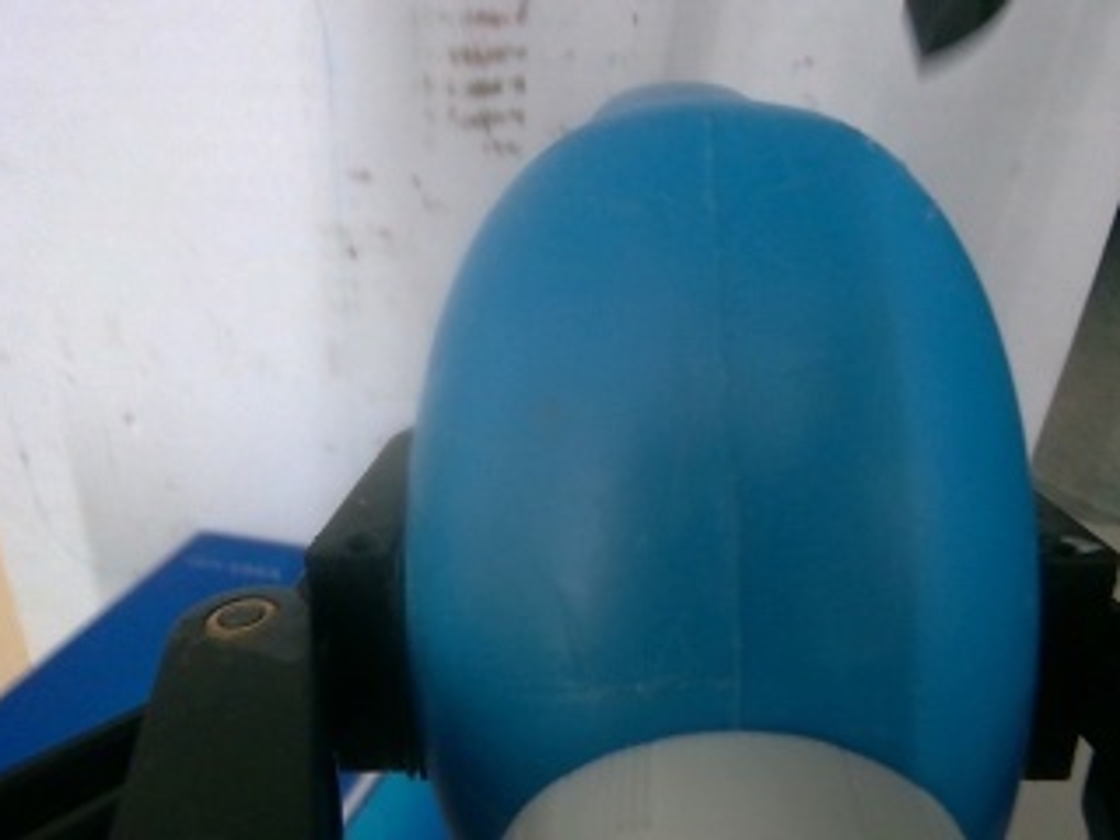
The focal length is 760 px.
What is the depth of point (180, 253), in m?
0.328
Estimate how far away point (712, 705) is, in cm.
6.2
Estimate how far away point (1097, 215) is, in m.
0.280
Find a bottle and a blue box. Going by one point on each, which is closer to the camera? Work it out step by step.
Bottle: pixel (715, 474), depth ~ 6.5 cm
Blue box: pixel (145, 631), depth ~ 31.5 cm
Depths: 6.5 < 31.5
Closer to the camera: bottle
